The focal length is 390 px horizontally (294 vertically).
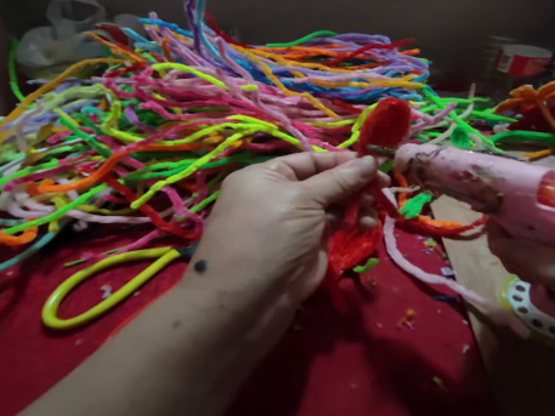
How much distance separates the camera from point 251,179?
0.662 ft

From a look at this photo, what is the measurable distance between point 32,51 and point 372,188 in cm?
48.0

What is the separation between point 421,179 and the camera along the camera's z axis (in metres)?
0.177

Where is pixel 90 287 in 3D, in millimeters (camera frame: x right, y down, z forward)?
(-121, 64, 309)

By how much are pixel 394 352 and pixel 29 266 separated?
26.0 cm

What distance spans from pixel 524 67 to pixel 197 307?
1.496 ft

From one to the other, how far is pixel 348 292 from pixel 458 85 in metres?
0.396

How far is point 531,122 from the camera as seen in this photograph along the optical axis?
15.62 inches

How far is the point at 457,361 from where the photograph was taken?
0.243 meters

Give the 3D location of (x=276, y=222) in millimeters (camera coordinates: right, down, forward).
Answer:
(1, 7, 176)

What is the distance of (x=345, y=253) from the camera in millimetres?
296

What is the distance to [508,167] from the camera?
0.143 m

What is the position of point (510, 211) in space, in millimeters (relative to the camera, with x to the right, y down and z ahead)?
(95, 3, 152)

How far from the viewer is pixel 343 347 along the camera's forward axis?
259mm

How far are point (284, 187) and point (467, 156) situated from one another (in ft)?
0.287

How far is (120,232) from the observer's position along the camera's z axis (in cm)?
34.3

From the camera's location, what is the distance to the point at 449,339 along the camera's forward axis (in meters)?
0.253
